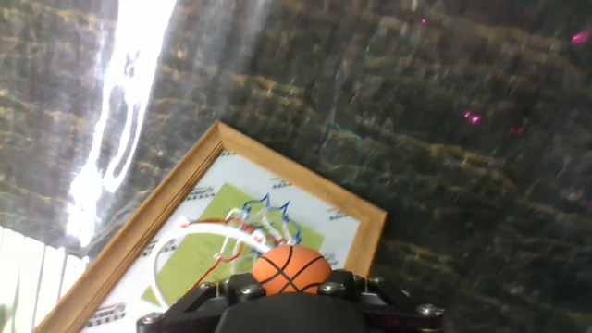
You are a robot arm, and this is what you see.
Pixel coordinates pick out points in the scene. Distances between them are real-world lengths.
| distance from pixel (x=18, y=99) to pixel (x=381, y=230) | 0.551 m. |
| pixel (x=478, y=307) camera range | 0.567 m. |
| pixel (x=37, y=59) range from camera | 0.585 m. |
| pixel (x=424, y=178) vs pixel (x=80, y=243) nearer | Pixel (x=424, y=178). |
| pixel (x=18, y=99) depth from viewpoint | 0.612 m. |
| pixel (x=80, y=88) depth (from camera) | 0.586 m. |
